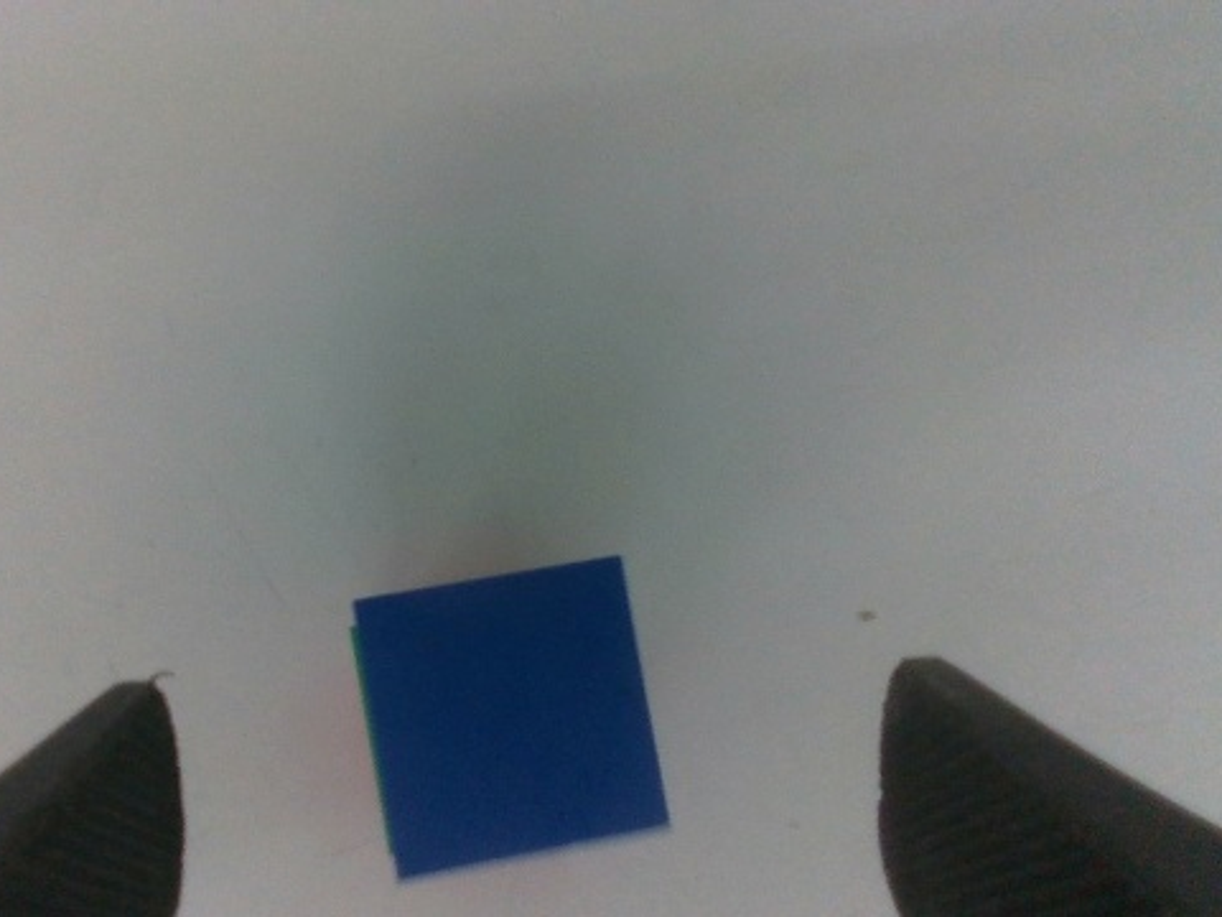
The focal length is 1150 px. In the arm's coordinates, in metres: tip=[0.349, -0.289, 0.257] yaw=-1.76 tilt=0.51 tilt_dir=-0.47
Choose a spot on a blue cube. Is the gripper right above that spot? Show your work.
Blue cube: pixel (497, 658)
Spot straight below the gripper: (437, 685)
Error right in the image ≈ 0.012 m
Error up in the image ≈ 0.005 m
Image right, in the arm's axes = (cos(yaw), sin(yaw)) = (cos(-1.76), sin(-1.76)) = (-0.188, -0.982)
Image up, in the arm's axes = (-sin(yaw), cos(yaw)) = (0.982, -0.188)
Move = error right × image right + error up × image up = 0.012 × (-0.188, -0.982) + 0.005 × (0.982, -0.188) = (0.003, -0.013) m
Goal = tip + move = (0.349, -0.289) + (0.003, -0.013) = (0.352, -0.302) m
Distance to move = √(0.003² + (-0.013)²) = 0.013 m
Lined up (within 0.02 m)? 0.013 < 0.02, so yes
